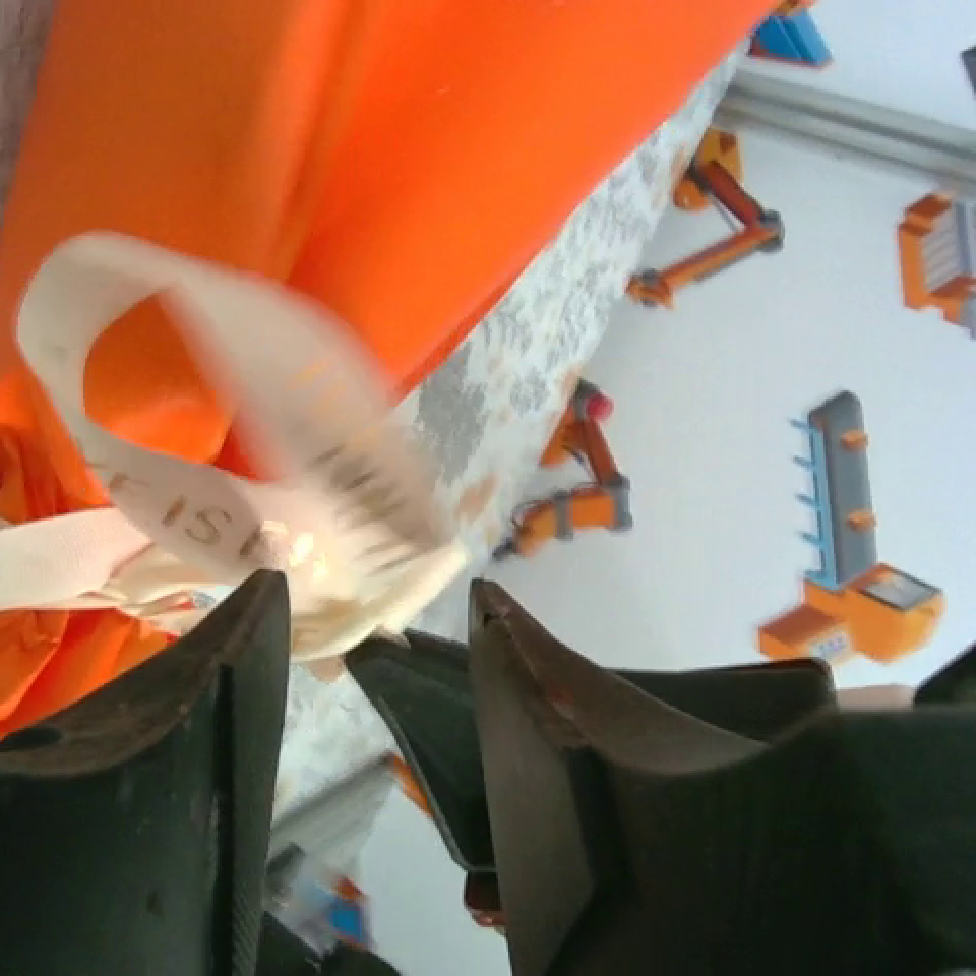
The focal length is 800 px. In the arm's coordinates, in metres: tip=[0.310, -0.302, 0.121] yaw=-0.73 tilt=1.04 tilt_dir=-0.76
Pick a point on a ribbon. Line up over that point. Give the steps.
Ribbon: pixel (306, 403)
Going straight down, the gripper lands at: (233, 517)
Gap right in the image ~ 0.018 m
Gap up in the image ~ 0.020 m
Image right, in the arm's axes = (cos(yaw), sin(yaw)) = (cos(-0.73), sin(-0.73)) = (0.745, -0.667)
Image up, in the arm's axes = (-sin(yaw), cos(yaw)) = (0.667, 0.745)
Move = gap right * image right + gap up * image up = 0.018 * (0.745, -0.667) + 0.020 * (0.667, 0.745) = (0.027, 0.003) m
New position = tip + move = (0.310, -0.302) + (0.027, 0.003) = (0.337, -0.299) m
Length of the move = sqrt(0.027**2 + 0.003**2) = 0.027 m
Already lined up (within 0.02 m)? 0.027 >= 0.02, so no
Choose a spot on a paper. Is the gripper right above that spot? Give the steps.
Paper: pixel (399, 186)
Going straight down, the gripper lands at: (233, 517)
Gap right in the image ~ 0.089 m
Gap up in the image ~ 0.023 m
Image right, in the arm's axes = (cos(yaw), sin(yaw)) = (cos(-0.73), sin(-0.73)) = (0.745, -0.667)
Image up, in the arm's axes = (-sin(yaw), cos(yaw)) = (0.667, 0.745)
Move = gap right * image right + gap up * image up = 0.089 * (0.745, -0.667) + 0.023 * (0.667, 0.745) = (0.082, -0.042) m
New position = tip + move = (0.310, -0.302) + (0.082, -0.042) = (0.392, -0.344) m
Length of the move = sqrt(0.082**2 + (-0.042)**2) = 0.092 m
Lined up (within 0.02 m)? 0.092 >= 0.02, so no
